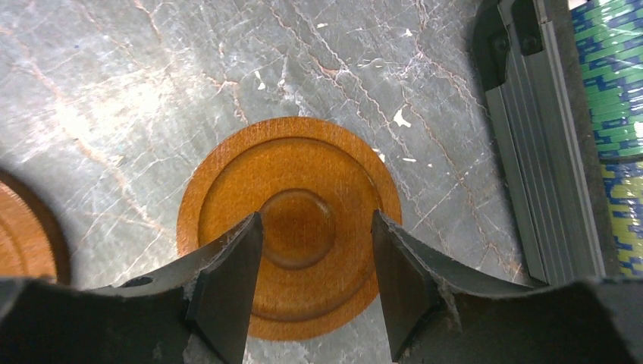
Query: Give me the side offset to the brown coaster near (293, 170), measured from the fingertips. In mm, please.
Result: 11 mm left, approximately.
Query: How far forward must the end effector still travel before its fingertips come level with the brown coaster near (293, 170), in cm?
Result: Estimated 2.3 cm.
